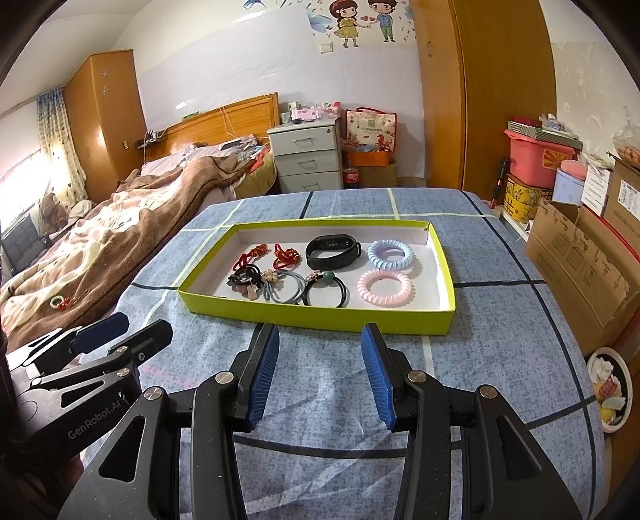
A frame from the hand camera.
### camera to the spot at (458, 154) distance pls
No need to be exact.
Roughly 3 feet

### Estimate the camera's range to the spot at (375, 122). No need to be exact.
Roughly 5 feet

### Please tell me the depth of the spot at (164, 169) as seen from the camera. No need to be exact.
Roughly 5 feet

